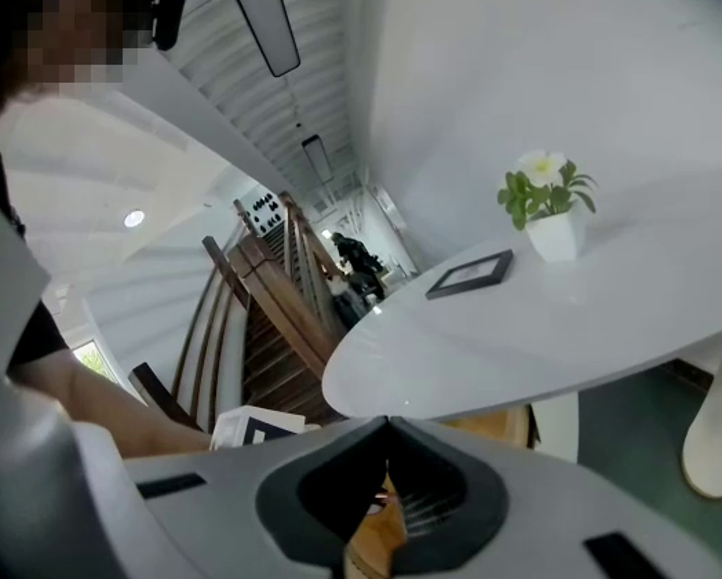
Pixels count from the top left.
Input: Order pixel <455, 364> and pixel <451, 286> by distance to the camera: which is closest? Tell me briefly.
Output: Pixel <455, 364>, I think.
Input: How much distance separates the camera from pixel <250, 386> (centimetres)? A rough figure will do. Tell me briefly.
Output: Around 197 centimetres.
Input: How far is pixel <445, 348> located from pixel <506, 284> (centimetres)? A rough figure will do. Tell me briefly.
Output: 14 centimetres
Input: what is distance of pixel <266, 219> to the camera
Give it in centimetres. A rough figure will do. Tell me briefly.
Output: It's about 517 centimetres away.
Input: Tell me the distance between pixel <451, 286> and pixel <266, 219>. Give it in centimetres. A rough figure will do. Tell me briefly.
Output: Estimated: 576 centimetres.
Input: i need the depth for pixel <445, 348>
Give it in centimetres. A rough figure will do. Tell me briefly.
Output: That's 22 centimetres.
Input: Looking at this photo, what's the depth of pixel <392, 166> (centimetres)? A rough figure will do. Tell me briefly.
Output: I'd say 222 centimetres.
